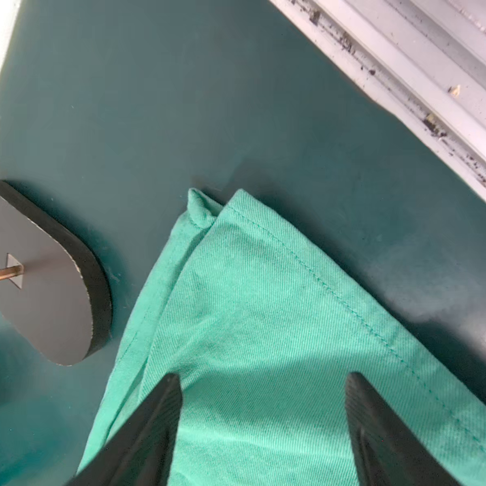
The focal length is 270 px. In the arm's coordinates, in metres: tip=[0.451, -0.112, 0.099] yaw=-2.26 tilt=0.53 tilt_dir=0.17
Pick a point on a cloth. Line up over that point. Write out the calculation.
Cloth: pixel (251, 318)
Going straight down, the gripper lands at: (304, 311)
Error right in the image: about -0.036 m
Error up in the image: about -0.010 m
Image right, in the arm's axes = (cos(yaw), sin(yaw)) = (cos(-2.26), sin(-2.26)) = (-0.636, -0.772)
Image up, in the arm's axes = (-sin(yaw), cos(yaw)) = (0.772, -0.636)
Move = error right * image right + error up * image up = -0.036 * (-0.636, -0.772) + (-0.010) * (0.772, -0.636) = (0.015, 0.034) m
Target = tip + move = (0.451, -0.112) + (0.015, 0.034) = (0.466, -0.078) m
Distance to move = sqrt(0.015^2 + 0.034^2) = 0.037 m
Lined up before the move (within 0.02 m)? 0.037 >= 0.02, so no
